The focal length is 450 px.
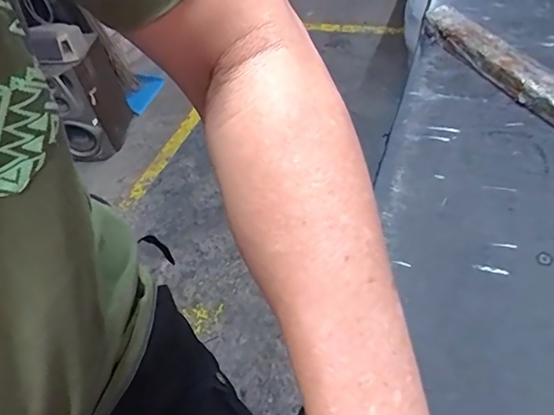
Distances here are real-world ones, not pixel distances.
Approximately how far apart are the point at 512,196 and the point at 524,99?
150 mm

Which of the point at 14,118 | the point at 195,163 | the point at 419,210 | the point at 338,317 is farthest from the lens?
the point at 195,163

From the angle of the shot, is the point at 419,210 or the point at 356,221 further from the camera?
the point at 419,210

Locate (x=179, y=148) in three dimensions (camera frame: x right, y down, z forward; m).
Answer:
(-0.425, -0.254, 1.998)

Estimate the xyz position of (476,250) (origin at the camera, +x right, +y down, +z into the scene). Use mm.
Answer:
(180, 39, 407)

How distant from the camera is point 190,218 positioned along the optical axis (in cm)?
166.7

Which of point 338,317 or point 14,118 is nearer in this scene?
point 338,317

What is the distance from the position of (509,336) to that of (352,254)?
227 millimetres

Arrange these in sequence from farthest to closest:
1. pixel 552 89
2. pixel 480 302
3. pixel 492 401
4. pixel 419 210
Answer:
pixel 552 89, pixel 419 210, pixel 480 302, pixel 492 401

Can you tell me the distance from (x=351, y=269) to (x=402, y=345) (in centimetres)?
4.0

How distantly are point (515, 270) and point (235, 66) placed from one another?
1.021ft

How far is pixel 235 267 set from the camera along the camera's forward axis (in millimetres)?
1531

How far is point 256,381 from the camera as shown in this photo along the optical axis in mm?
1247

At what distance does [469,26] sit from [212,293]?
1100 mm

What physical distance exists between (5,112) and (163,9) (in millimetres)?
84

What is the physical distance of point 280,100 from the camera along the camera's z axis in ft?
0.677

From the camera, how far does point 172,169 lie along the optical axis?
1.918 metres

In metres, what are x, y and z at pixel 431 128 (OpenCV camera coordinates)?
(0.177, -0.090, 0.517)

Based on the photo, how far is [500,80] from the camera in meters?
0.551

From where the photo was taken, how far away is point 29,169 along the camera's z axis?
0.222 metres

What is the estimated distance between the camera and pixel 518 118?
52.6 cm

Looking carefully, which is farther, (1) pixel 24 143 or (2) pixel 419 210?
(2) pixel 419 210

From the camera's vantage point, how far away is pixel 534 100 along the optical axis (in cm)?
51.4
